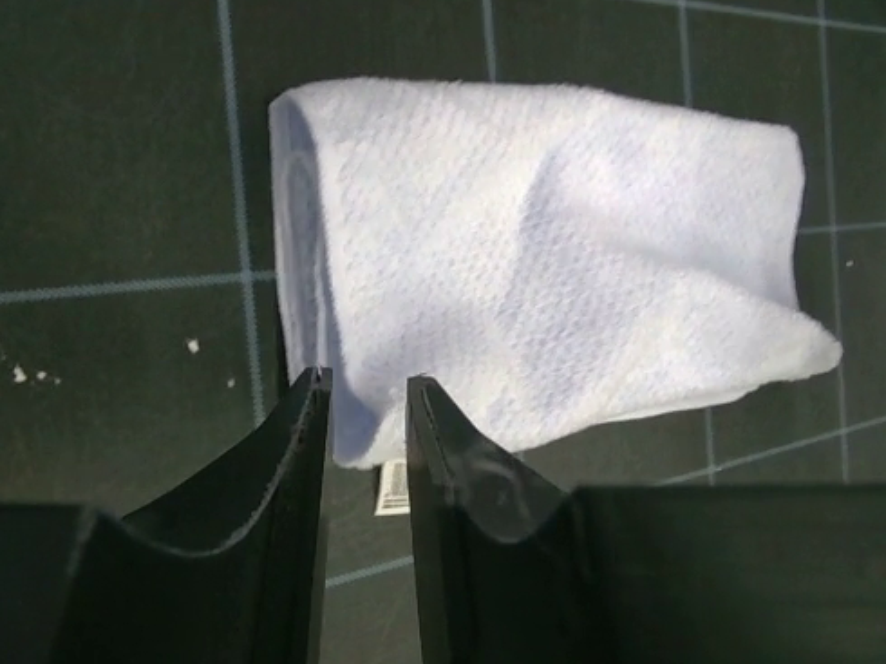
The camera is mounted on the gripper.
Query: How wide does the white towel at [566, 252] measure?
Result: Somewhere near 122 mm.
